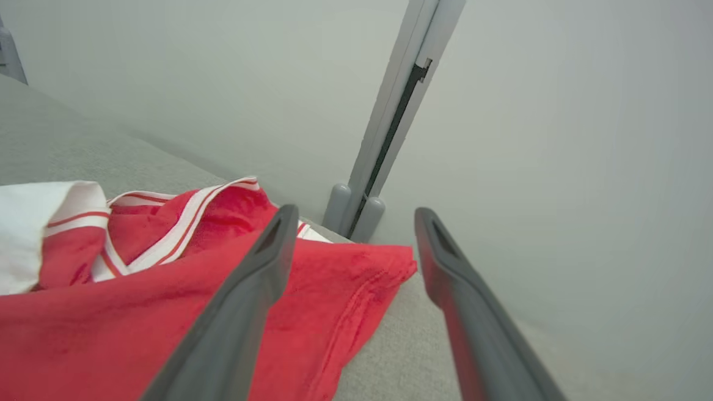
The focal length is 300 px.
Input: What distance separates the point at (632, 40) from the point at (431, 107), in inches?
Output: 9.6 inches
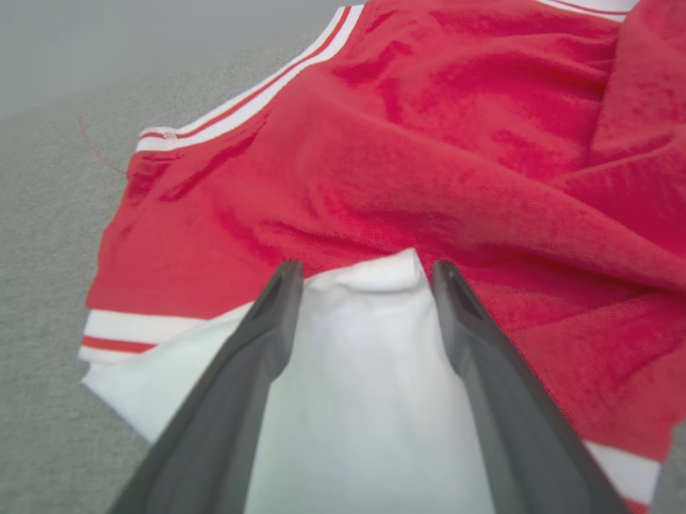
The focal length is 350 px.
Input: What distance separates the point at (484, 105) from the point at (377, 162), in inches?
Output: 2.5 inches
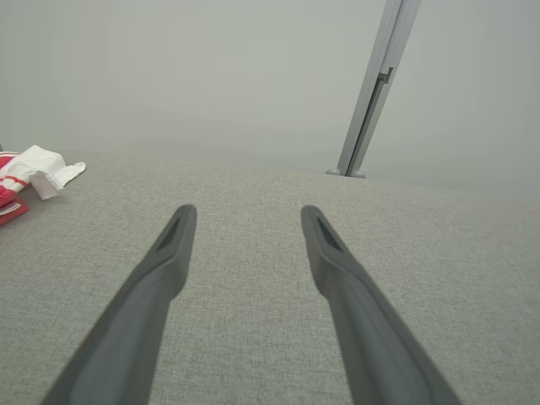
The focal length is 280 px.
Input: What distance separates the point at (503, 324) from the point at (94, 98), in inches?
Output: 32.8 inches
